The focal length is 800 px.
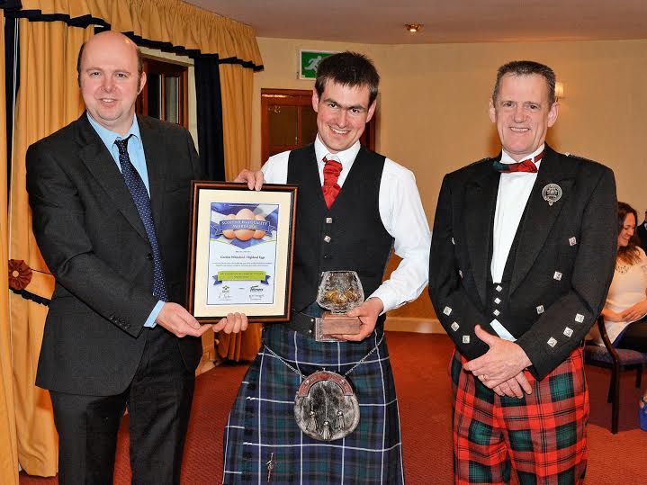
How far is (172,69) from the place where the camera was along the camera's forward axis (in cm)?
618

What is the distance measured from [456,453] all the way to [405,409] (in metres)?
3.00

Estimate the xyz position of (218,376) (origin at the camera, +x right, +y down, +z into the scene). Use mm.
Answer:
(-833, 1060, 6348)

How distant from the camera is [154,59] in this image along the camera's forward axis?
5.79m

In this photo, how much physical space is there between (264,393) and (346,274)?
1.67 ft

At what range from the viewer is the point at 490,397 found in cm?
247

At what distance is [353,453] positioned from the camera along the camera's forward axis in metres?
2.60

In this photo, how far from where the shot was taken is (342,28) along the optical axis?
6.86 metres

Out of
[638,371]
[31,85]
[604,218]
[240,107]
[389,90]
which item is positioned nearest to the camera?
[604,218]

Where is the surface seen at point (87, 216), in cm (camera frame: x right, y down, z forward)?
(-70, -8, 238)

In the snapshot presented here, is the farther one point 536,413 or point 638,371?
point 638,371

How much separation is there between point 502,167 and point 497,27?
4659mm

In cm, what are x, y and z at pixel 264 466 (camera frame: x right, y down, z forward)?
(-19, 73, 261)

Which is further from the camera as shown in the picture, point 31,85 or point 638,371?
point 638,371

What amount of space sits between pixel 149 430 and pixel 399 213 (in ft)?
3.52

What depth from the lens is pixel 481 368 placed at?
2387mm

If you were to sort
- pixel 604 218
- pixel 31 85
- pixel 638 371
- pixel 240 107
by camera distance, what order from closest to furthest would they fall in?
pixel 604 218
pixel 31 85
pixel 638 371
pixel 240 107

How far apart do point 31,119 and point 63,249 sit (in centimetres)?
201

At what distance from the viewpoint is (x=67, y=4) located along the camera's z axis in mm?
4348

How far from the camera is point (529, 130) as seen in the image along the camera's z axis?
2459 millimetres

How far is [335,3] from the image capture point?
19.0 ft

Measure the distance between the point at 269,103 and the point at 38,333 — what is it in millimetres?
3788

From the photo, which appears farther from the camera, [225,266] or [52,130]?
[52,130]
